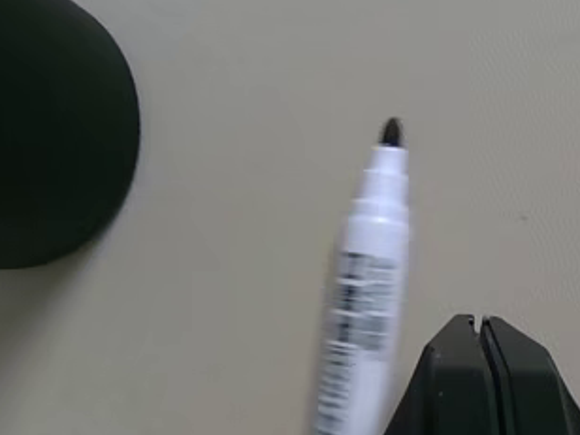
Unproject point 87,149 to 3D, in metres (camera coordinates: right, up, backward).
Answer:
(-0.038, 0.012, -0.151)

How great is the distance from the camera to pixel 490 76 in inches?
5.62

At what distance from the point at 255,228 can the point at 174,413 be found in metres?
0.043

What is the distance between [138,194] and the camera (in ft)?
0.545

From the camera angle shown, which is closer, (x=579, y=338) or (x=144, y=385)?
(x=579, y=338)

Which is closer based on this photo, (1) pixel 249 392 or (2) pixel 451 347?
(2) pixel 451 347

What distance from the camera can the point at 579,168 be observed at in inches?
5.33

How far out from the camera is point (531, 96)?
0.140m

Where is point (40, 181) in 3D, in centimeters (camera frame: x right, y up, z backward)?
(-4.4, 0.6, -14.3)

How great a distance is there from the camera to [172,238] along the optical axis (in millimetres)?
162

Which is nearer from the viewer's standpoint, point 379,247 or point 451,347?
point 451,347

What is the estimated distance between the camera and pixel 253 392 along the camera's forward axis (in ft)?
0.503

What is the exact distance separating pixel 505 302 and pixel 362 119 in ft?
0.152

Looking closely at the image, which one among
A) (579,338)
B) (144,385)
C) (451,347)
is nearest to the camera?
(451,347)

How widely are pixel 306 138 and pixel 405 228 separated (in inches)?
1.10

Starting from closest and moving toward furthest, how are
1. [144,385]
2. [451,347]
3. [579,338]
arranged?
[451,347] → [579,338] → [144,385]

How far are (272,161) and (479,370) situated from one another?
7.4 centimetres

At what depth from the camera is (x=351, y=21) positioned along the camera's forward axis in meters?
0.153

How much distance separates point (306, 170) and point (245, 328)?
0.035 m

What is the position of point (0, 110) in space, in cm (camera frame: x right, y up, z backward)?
(-4.5, 1.7, -12.8)

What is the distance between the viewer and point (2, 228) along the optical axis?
0.471ft

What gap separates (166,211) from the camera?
0.164 m
